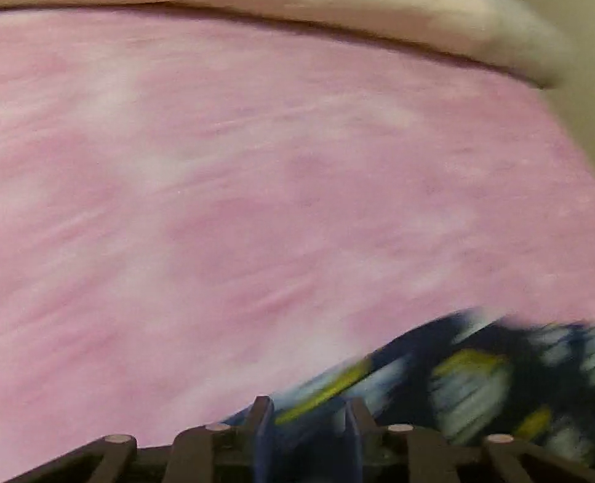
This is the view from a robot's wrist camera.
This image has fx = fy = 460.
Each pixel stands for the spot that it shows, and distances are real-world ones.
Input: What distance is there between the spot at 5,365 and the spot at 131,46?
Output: 11.9 inches
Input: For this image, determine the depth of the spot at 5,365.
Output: 7.9 inches
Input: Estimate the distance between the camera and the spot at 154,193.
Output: 11.9 inches
